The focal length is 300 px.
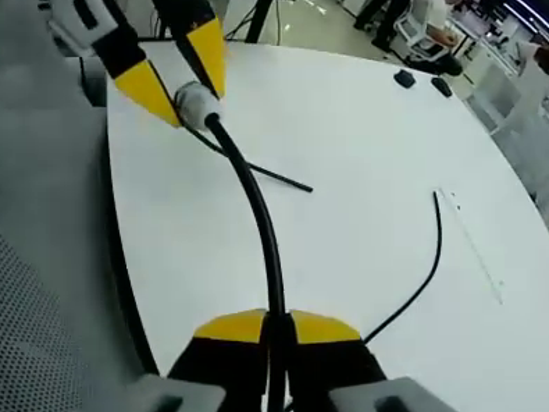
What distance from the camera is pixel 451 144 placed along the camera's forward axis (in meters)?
0.670

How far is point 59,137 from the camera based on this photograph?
0.268 metres

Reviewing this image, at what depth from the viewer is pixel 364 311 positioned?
336 mm

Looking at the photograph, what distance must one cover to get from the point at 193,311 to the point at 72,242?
0.143m

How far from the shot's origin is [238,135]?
1.373ft

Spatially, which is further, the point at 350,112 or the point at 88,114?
the point at 350,112

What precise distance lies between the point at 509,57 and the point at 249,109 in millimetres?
6748

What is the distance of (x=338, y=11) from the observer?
3.366m

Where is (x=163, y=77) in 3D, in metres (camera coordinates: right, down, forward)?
(-0.187, -0.211, 0.431)

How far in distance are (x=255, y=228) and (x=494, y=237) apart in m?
0.550

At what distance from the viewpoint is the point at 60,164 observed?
0.876 ft

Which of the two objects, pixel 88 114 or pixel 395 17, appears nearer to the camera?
pixel 88 114

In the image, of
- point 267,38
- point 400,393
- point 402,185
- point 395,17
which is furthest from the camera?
point 395,17

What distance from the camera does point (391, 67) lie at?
806 millimetres

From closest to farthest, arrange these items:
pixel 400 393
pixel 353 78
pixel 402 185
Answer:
pixel 400 393
pixel 402 185
pixel 353 78

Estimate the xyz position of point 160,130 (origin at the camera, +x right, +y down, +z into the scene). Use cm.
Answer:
(-15.8, -10.2, 37.5)

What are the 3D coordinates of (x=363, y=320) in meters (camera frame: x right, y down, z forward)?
(0.107, 0.142, 0.328)

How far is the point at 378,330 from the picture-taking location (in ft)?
1.067

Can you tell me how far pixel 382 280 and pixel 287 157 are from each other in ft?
0.728

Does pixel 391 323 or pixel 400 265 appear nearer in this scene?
pixel 391 323

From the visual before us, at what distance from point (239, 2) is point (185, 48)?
1927 millimetres

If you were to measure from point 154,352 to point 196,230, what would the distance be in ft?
0.469

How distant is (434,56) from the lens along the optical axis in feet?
7.151
